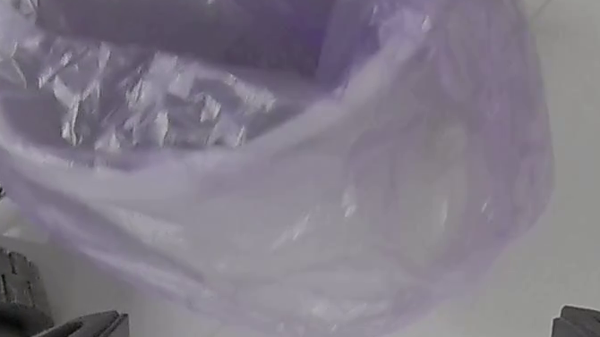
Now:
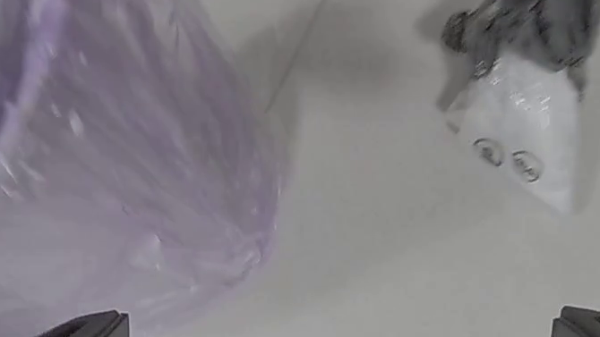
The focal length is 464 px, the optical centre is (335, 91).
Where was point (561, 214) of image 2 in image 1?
out of view
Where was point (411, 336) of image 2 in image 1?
out of view
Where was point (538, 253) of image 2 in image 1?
out of view
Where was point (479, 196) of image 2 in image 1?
out of view
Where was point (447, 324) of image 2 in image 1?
out of view
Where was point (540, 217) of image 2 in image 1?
out of view
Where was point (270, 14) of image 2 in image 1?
hidden
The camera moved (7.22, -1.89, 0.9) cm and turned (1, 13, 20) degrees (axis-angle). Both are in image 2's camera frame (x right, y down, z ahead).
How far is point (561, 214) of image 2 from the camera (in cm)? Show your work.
Match in image 1: out of view, so can't triangulate
Depth ~ 30.8 cm
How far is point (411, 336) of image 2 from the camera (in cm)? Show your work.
Match in image 1: out of view, so can't triangulate
Depth ~ 28.9 cm
